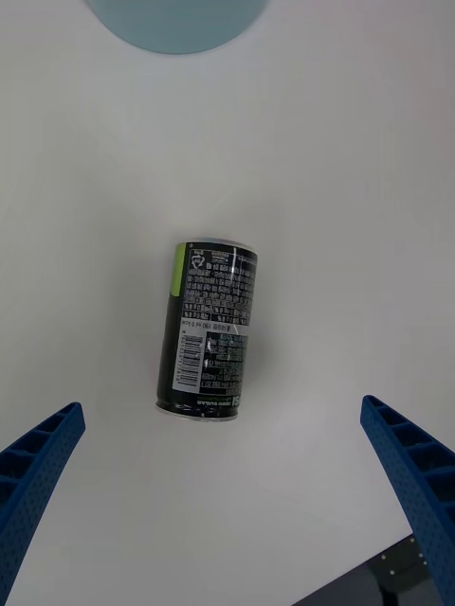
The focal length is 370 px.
which of the spot at pixel (x=36, y=203) and the can at (x=210, y=327) does the camera see from farther away spot at pixel (x=36, y=203)
In this picture, how far from the camera is the spot at pixel (x=111, y=414)? In centimetres, please. 24.1
Compute the norm of the vector from the can at (x=210, y=327) to the spot at pixel (x=115, y=419). In centimetres, please. 9.4
Give the depth of the spot at pixel (x=225, y=299) relative to the camera. In centimetres, please. 21.1
How far away does the spot at pixel (x=175, y=588) sit from the point where this was shot? In centimetres, please. 22.7
